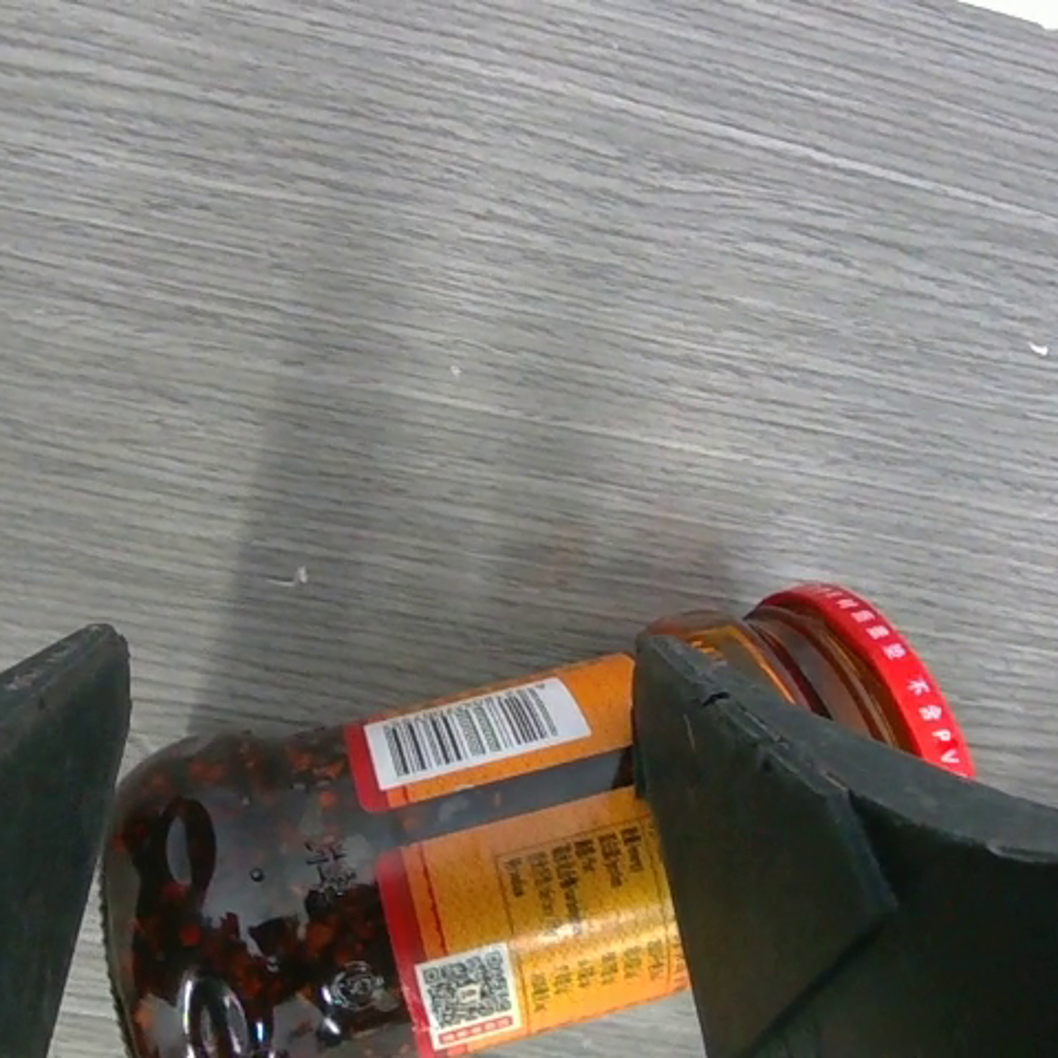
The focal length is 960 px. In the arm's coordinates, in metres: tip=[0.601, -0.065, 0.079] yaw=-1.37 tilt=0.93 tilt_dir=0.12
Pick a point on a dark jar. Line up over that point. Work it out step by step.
Dark jar: at (384, 880)
Where the gripper would land: (356, 632)
Gap right in the image: about 0.000 m
Gap up in the image: about -0.034 m
Image right, in the arm's axes = (cos(yaw), sin(yaw)) = (cos(-1.37), sin(-1.37)) = (0.199, -0.980)
Image up, in the arm's axes = (-sin(yaw), cos(yaw)) = (0.980, 0.199)
Move = gap right * image right + gap up * image up = 0.000 * (0.199, -0.980) + (-0.034) * (0.980, 0.199) = (-0.033, -0.007) m
Target = tip + move = (0.601, -0.065) + (-0.033, -0.007) = (0.568, -0.072) m
Length of the move = sqrt((-0.033)^2 + (-0.007)^2) = 0.034 m
Already lined up (within 0.02 m)? 0.034 >= 0.02, so no
